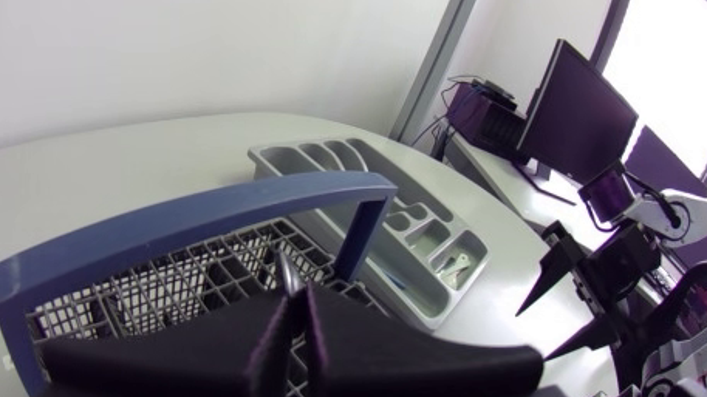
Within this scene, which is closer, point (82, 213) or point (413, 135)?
point (82, 213)

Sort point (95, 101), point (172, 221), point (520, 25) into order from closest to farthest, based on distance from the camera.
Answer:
point (172, 221) → point (95, 101) → point (520, 25)

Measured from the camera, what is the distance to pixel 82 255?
0.077 metres

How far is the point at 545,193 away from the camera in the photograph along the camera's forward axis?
4.161 feet

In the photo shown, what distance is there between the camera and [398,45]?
1.119m

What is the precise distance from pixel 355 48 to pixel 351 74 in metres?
0.088

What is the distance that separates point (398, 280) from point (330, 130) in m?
0.489

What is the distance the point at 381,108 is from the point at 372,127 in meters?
0.080

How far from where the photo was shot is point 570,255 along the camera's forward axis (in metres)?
0.298

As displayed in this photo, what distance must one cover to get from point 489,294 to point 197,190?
1.596ft

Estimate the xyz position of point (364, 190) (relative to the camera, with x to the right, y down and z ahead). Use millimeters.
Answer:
(6, -4, 182)

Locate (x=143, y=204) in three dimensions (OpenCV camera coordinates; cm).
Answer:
(-26.6, 0.8, 38.9)

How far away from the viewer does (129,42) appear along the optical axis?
0.451 m

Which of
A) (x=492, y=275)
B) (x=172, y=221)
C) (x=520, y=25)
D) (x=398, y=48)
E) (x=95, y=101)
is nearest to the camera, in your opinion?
(x=172, y=221)

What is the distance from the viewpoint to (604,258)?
0.282 meters

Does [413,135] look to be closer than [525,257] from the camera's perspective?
No

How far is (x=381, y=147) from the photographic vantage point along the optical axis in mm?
888

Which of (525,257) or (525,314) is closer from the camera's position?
(525,314)

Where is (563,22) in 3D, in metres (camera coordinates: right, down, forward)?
(1.327, -1.053, 1.667)

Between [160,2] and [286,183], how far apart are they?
0.530 meters

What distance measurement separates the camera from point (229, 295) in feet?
0.676

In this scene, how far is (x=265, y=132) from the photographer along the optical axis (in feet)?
2.305

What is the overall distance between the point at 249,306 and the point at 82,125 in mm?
592
